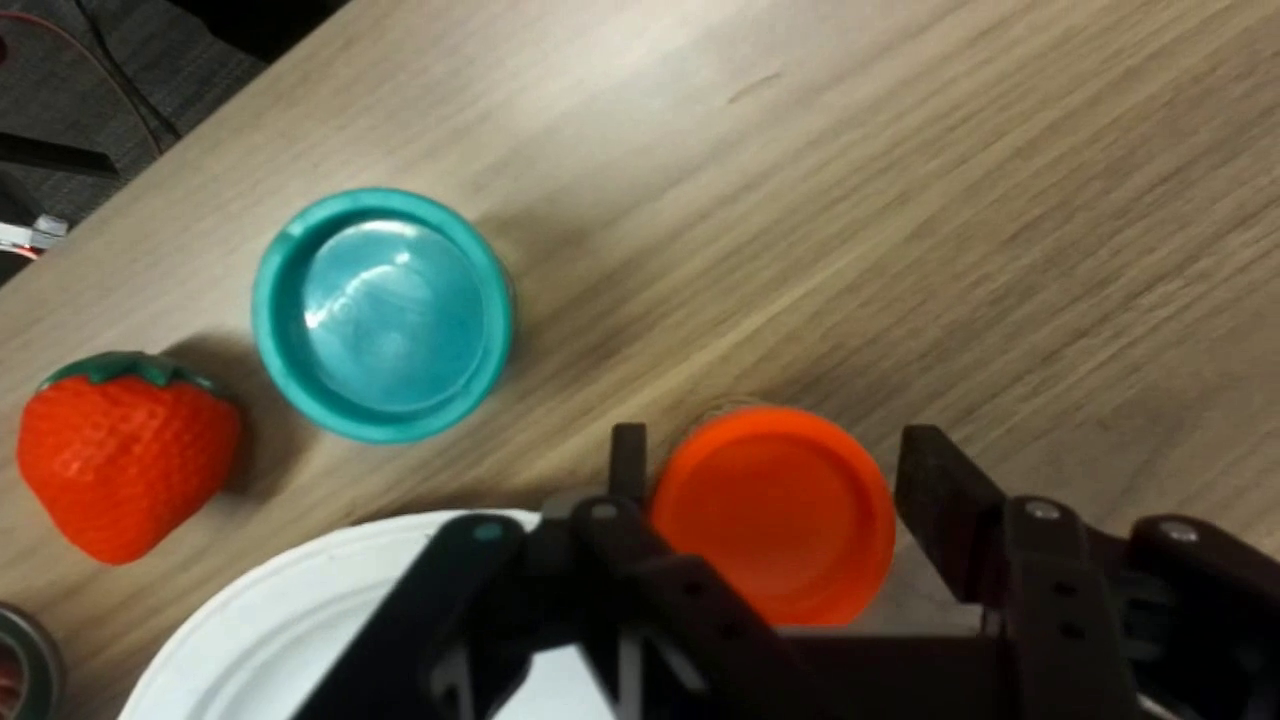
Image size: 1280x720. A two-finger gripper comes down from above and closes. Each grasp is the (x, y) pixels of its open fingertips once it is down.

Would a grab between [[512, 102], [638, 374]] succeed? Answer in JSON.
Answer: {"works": false, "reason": "slips"}

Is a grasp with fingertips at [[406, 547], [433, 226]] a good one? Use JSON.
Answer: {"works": false, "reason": "finger_hits_object"}

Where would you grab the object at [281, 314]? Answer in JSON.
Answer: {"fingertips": [[382, 152], [466, 455]]}

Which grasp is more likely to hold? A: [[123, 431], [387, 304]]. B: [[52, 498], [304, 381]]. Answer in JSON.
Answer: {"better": "B", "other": "finger_hits_object"}

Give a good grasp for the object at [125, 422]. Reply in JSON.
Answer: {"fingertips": [[123, 292], [218, 578]]}

